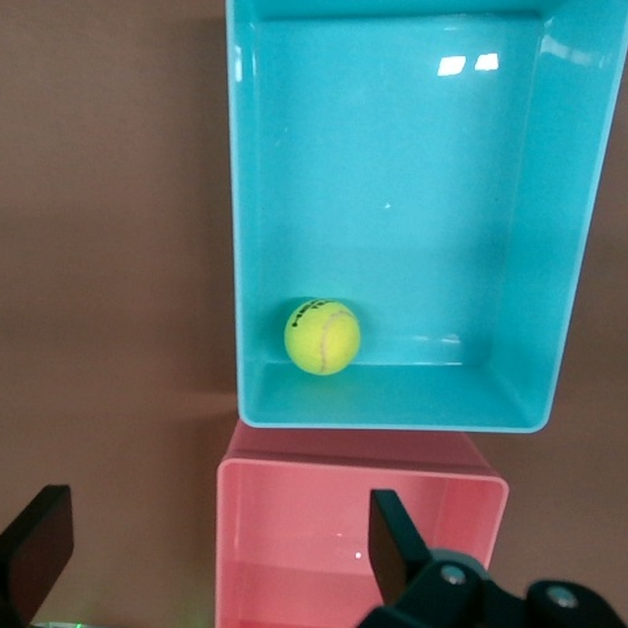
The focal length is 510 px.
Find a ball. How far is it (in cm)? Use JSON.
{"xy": [323, 336], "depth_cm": 42.1}
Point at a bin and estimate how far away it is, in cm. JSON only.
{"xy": [577, 249], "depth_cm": 34.9}
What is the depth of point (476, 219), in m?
0.44
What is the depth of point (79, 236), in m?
0.47
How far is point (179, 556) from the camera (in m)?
0.59
